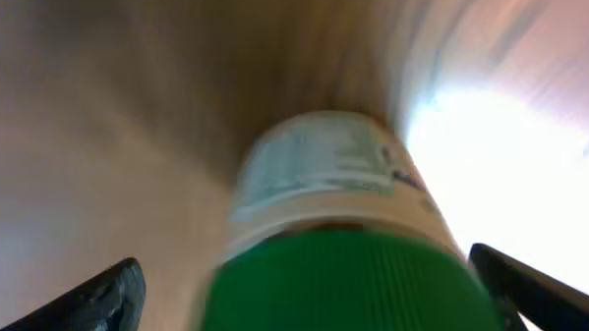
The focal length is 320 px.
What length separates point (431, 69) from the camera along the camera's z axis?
4.17 inches

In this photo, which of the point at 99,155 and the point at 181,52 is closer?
the point at 181,52

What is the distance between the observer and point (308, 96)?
11.4cm

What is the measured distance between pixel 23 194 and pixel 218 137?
108 millimetres

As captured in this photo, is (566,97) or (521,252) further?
(521,252)

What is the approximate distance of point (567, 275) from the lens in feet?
0.481

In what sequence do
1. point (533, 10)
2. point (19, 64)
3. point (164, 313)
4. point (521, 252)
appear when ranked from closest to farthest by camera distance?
point (533, 10), point (19, 64), point (521, 252), point (164, 313)

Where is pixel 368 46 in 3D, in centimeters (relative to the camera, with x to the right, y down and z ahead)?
(2.4, -3.9, 10.4)

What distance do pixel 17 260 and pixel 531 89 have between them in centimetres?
25.8

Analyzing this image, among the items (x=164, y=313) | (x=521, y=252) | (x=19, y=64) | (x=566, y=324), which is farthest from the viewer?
(x=164, y=313)

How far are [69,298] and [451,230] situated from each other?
0.449 ft

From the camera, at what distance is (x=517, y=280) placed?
7.3 centimetres

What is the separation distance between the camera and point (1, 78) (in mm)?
124

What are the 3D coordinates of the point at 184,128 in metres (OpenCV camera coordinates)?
(-0.043, -0.015, 0.125)

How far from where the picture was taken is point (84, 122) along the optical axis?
0.430 ft

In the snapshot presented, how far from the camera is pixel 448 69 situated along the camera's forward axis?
0.105 metres

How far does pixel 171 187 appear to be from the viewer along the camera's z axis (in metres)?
0.144

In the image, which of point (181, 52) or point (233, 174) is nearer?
point (181, 52)

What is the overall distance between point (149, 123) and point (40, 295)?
0.148 meters

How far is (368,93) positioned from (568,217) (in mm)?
101

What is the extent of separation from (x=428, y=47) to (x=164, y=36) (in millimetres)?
88

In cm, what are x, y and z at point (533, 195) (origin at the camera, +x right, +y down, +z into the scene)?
(9.6, 1.2, 12.7)

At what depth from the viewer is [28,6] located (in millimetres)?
109
